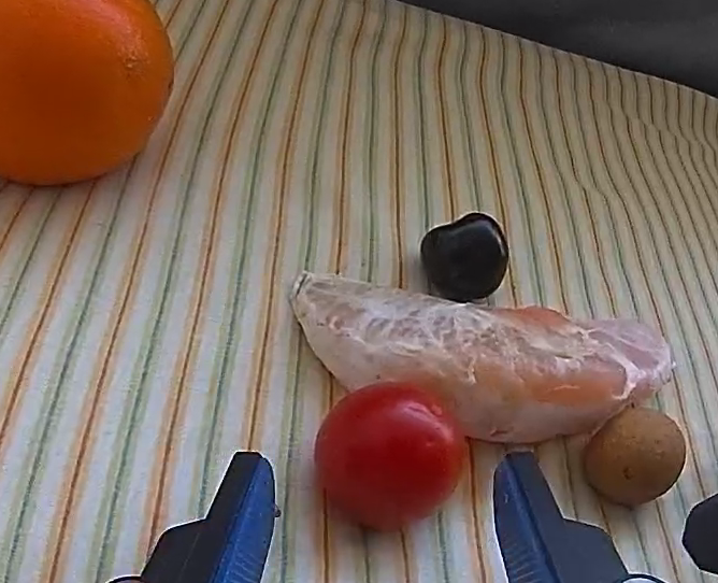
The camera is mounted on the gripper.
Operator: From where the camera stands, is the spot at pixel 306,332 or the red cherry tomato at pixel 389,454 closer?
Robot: The red cherry tomato at pixel 389,454
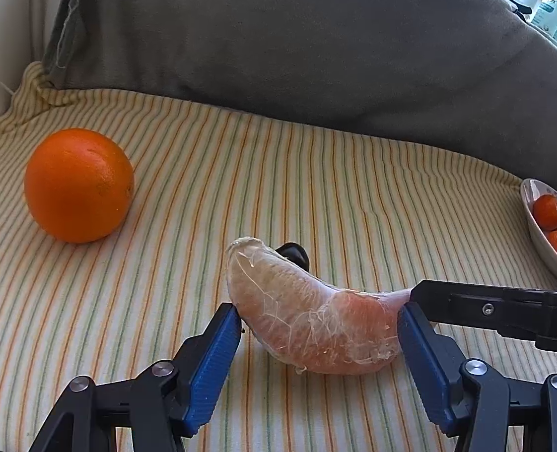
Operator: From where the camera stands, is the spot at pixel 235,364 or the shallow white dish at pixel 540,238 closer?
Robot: The spot at pixel 235,364
